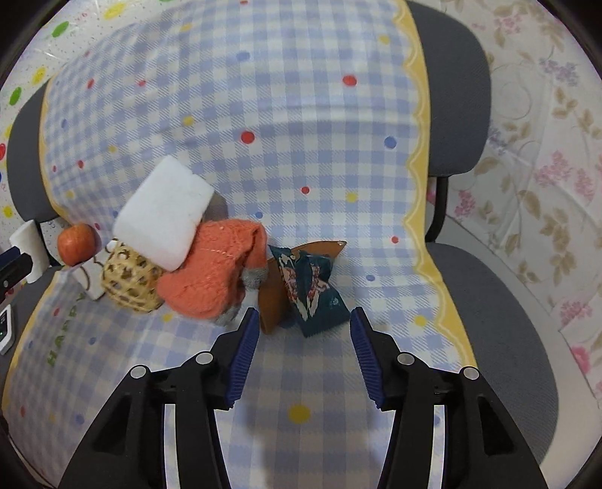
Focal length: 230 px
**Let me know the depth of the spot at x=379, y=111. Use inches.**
8.3

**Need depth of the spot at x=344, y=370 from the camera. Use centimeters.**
15.9

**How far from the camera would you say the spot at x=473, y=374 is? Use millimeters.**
58

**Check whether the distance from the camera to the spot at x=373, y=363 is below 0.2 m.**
yes

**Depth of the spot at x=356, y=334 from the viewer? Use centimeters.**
10.3

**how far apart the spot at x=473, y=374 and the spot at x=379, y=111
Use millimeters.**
253

